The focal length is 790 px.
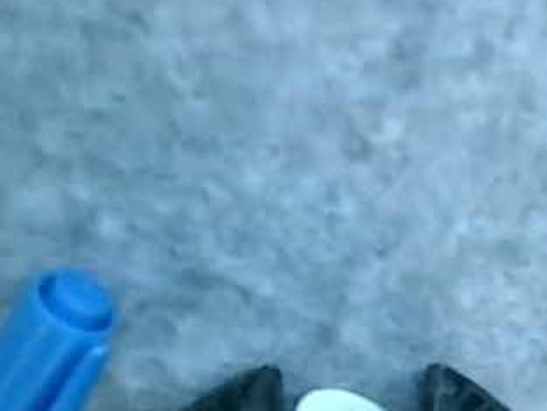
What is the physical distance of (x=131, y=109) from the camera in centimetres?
10.1

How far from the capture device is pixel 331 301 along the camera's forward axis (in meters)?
0.11

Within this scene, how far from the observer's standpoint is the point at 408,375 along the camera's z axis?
0.12 m

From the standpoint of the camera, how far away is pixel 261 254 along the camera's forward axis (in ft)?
0.36

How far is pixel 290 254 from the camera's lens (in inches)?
4.30

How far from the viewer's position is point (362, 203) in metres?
0.11

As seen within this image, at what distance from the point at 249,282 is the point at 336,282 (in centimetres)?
1.2

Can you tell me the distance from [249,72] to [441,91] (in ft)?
0.08

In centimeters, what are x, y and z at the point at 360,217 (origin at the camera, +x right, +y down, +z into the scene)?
(1.2, 0.2, 10.7)

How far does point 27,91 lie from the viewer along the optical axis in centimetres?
10.0

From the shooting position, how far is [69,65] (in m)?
0.10

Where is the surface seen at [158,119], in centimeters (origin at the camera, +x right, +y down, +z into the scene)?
(-1.4, -1.1, 10.1)

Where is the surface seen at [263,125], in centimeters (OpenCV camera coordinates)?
(-0.1, -1.0, 10.1)

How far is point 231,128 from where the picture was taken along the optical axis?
0.10 m

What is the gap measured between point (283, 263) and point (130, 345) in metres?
0.03

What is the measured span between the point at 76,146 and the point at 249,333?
0.04 meters

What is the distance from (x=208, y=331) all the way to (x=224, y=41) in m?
0.04
